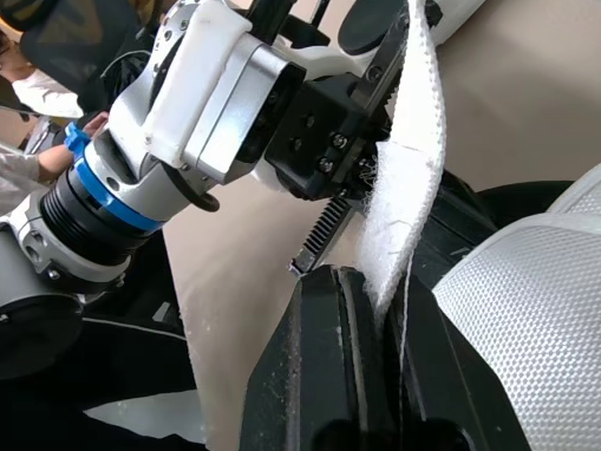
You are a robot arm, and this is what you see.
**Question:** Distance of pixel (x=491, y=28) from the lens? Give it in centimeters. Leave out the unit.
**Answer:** 24

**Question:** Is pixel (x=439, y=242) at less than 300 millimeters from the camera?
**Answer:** Yes

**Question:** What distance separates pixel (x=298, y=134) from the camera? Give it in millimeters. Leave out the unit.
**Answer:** 169

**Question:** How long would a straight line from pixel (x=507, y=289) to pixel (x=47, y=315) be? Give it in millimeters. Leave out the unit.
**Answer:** 232

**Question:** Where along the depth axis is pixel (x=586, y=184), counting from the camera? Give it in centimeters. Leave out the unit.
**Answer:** 13

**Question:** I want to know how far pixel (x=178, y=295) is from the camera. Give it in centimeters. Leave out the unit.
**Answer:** 36

